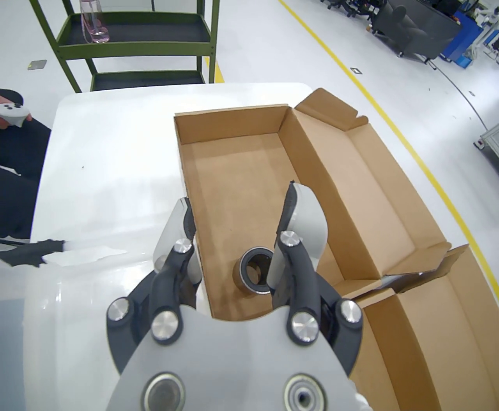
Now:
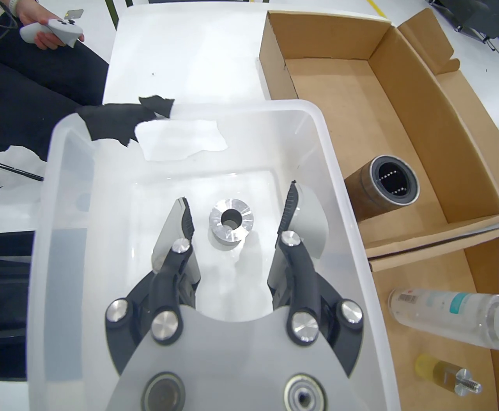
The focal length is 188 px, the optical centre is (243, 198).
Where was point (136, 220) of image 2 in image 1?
[61, 313]
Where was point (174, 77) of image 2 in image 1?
[101, 169]
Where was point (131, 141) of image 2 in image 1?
[41, 264]
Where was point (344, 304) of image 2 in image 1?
on the gripper
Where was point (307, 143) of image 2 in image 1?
hidden
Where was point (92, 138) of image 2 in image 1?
[12, 264]
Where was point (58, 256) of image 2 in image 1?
out of view
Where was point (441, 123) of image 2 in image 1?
[327, 195]
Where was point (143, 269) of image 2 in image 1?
[68, 356]
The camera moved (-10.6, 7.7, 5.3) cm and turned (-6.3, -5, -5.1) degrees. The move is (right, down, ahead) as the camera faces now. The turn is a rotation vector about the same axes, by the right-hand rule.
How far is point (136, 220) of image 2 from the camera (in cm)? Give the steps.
Same point in image 1: (61, 313)
Lens distortion: too large to triangulate
Estimated depth ≈ 20.3 cm
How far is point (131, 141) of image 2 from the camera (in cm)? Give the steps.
Same point in image 1: (41, 264)
Lens distortion: too large to triangulate
Estimated depth ≈ 15.4 cm
